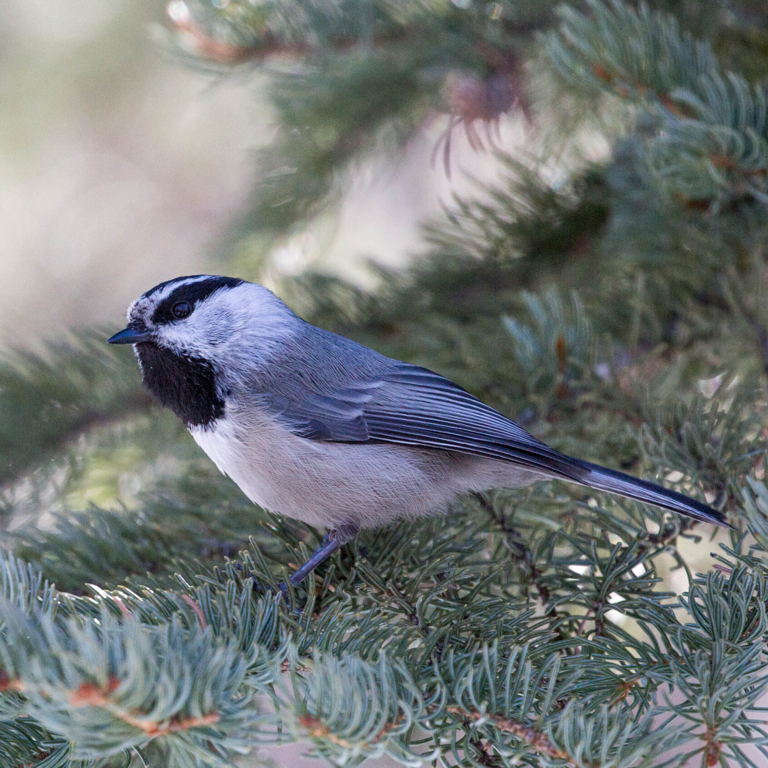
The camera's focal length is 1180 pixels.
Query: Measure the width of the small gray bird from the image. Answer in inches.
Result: approximately 1.9 inches
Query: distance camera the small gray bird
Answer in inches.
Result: approximately 9.1 inches
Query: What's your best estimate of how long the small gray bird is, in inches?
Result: approximately 4.9 inches
